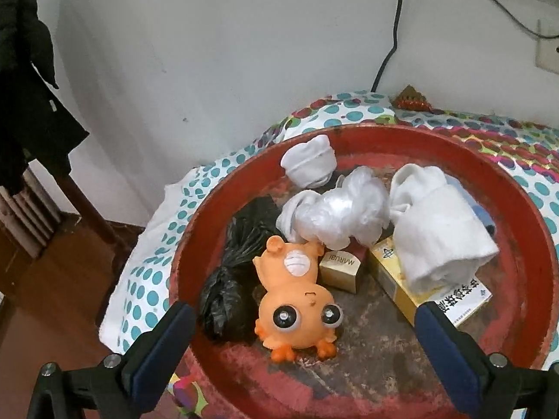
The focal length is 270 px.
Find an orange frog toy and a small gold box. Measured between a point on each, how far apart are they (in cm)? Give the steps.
Orange frog toy: pixel (299, 301), depth ≈ 15.7 cm
Small gold box: pixel (340, 273), depth ≈ 18.7 cm
Difference across the image ≈ 3.1 cm
Depth difference = 18.7 - 15.7 = 3.0 cm
Distance = sqrt(difference across the image^2 + depth difference^2) = sqrt(3.1^2 + 3.0^2) = 4.3 cm
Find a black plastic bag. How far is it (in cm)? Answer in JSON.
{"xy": [230, 275], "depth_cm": 19.3}
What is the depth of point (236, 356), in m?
0.181
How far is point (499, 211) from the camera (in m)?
0.217
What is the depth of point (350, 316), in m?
0.190
